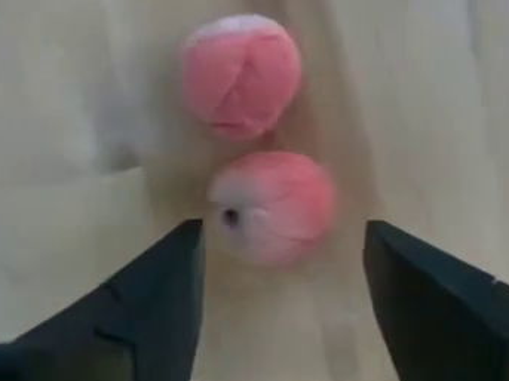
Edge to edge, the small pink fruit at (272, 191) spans 0.027 m.
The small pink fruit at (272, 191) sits 0.108 m from the camera.
